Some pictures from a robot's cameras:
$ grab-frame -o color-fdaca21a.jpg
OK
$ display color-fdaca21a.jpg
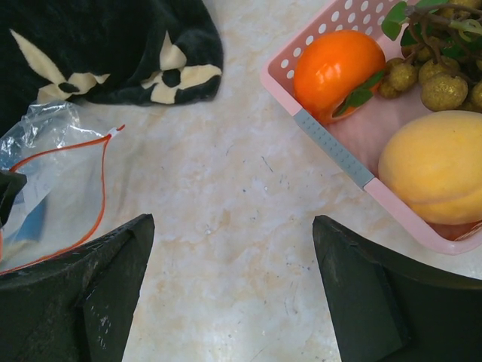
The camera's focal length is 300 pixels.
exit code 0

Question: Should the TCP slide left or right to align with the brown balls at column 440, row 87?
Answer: Right.

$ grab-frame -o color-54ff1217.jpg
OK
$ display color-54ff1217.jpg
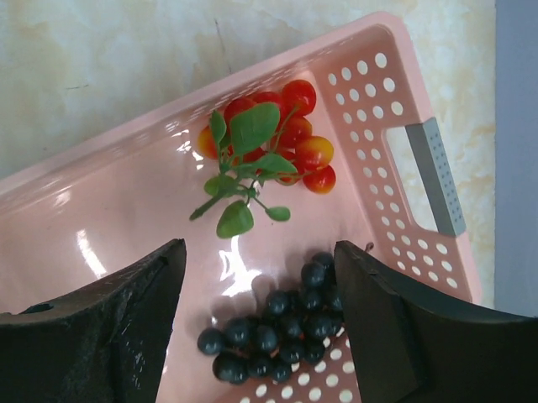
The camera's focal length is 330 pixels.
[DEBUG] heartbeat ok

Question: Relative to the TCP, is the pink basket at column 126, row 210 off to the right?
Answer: No.

